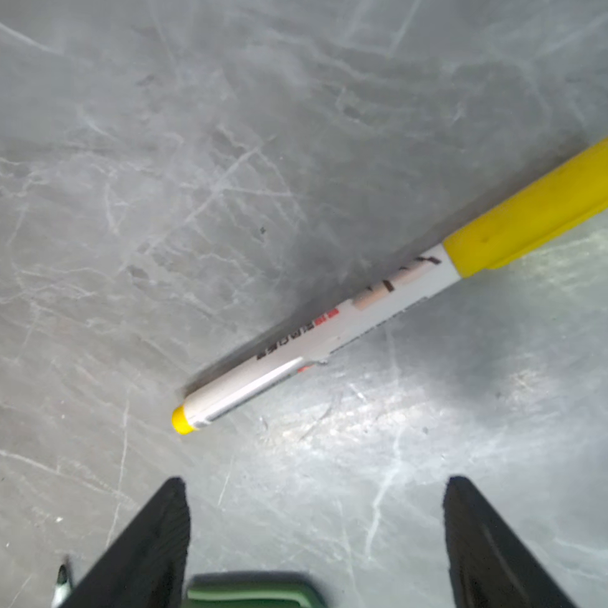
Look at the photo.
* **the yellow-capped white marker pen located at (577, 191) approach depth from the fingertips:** 3.1 centimetres
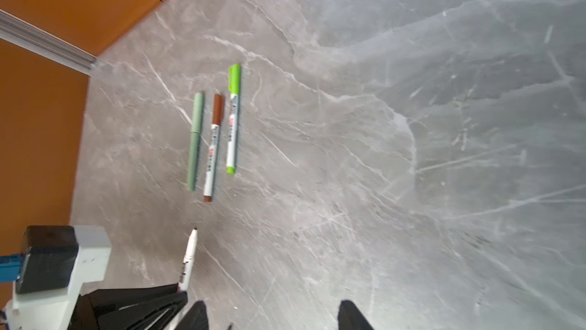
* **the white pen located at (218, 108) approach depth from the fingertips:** 28.2 centimetres
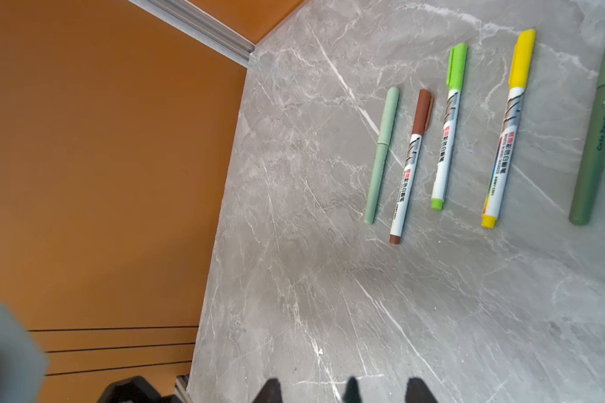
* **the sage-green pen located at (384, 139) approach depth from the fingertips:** 26.2 centimetres
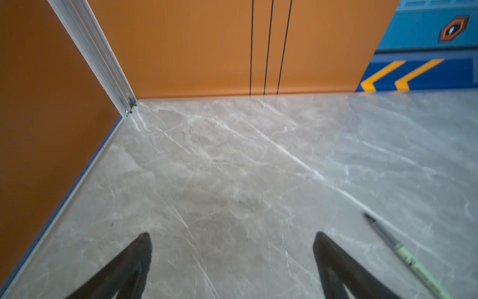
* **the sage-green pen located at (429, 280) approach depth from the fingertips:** 3.4 centimetres
